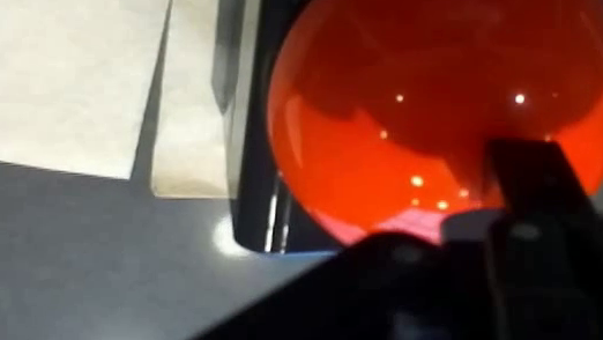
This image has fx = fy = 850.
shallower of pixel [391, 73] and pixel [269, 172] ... Pixel [391, 73]
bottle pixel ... Not in view
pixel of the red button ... [447, 42]
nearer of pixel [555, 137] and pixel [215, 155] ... Pixel [555, 137]
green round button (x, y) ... Not in this picture
